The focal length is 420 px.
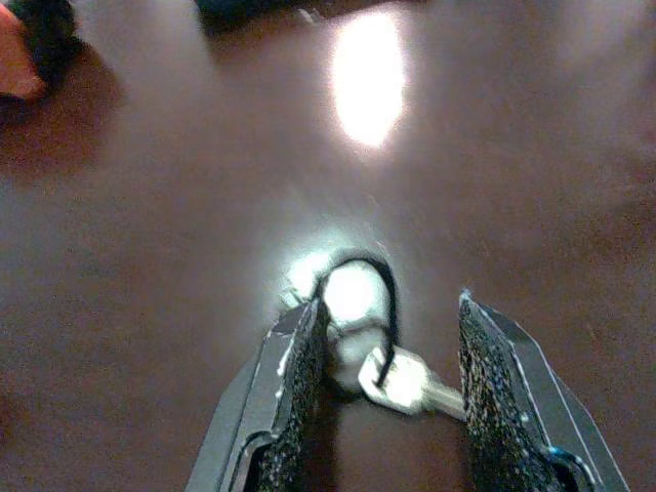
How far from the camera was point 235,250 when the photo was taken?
15.5cm

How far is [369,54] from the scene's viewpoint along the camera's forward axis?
235mm

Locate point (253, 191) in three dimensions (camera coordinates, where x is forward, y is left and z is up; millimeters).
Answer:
(172, 32, 22)

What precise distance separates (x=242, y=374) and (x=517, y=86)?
19.3cm

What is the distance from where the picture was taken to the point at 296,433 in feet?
0.258

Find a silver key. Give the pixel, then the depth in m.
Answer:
(406, 380), 0.123 m

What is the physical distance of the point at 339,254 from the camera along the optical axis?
15.2 centimetres

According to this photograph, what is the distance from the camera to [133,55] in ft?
0.832

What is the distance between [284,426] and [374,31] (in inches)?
9.60

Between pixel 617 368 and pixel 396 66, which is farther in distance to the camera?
pixel 396 66

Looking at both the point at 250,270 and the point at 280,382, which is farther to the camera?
the point at 250,270

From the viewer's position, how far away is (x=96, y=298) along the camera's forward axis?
0.146 meters

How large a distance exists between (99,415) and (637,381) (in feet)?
0.520

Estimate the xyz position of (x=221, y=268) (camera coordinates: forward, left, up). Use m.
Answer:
(0.151, 0.039, -0.008)

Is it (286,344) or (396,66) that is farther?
(396,66)

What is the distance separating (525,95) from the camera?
7.83 inches

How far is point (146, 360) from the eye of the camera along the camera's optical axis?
13.2 centimetres

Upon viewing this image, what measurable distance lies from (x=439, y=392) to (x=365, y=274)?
0.150 ft
